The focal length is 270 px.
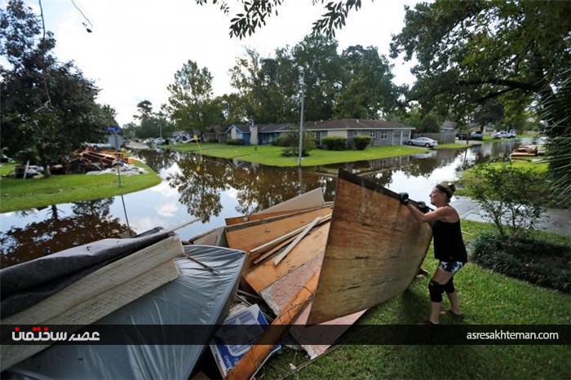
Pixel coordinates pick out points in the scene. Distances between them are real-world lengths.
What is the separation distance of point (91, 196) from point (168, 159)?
57.9 ft

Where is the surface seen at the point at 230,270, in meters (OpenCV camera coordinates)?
(-0.65, 0.95, 3.17)

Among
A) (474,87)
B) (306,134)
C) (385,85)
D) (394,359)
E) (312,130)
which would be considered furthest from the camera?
(312,130)

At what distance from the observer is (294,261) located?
3.82 m

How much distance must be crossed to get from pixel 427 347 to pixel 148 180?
1523 cm

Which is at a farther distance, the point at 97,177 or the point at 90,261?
the point at 97,177

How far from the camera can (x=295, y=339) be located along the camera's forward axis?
9.74 feet

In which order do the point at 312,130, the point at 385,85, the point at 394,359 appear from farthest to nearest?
the point at 312,130, the point at 385,85, the point at 394,359

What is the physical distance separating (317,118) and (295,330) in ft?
140

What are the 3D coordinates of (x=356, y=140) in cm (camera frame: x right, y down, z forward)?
(798, -552, 2991)

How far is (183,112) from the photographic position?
4622 centimetres

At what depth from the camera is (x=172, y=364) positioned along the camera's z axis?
219cm

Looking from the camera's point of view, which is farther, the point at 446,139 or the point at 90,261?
the point at 446,139

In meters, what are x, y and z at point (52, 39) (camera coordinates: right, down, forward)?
(-2.92, -1.89, 3.35)

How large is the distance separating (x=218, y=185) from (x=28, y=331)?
477 inches

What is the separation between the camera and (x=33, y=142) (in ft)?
41.2

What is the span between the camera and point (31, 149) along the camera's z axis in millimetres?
14562

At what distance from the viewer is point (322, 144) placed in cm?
3180

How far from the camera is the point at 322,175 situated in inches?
607

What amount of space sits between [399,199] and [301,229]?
85.4 inches

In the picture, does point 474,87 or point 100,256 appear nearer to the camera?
point 100,256

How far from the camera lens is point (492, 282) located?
13.1ft

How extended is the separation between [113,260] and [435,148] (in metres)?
36.5
